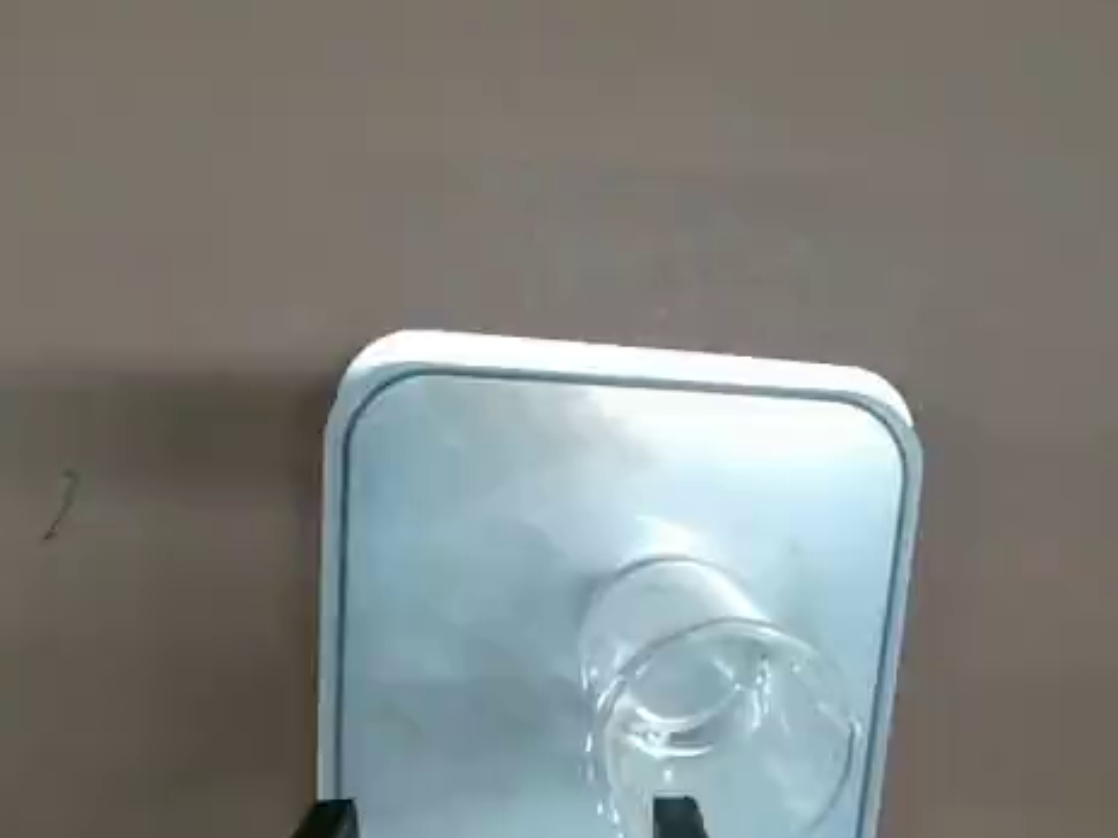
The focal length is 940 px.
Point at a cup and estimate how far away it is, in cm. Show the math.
Position in the image: (719, 704)
Edge pixels: (612, 820), (776, 627)
Apparent size = sqrt((776 - 612)**2 + (820 - 627)**2) = 253 px
Actual size ~ 6.6 cm
Depth = focal length * actual size / apparent size = 940 * 6.6 / 253 = 24.5 cm
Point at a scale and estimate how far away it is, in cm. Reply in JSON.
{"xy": [512, 477], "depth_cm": 22.3}
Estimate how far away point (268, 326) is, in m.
0.243
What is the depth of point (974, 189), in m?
0.248
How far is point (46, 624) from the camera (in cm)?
25.2
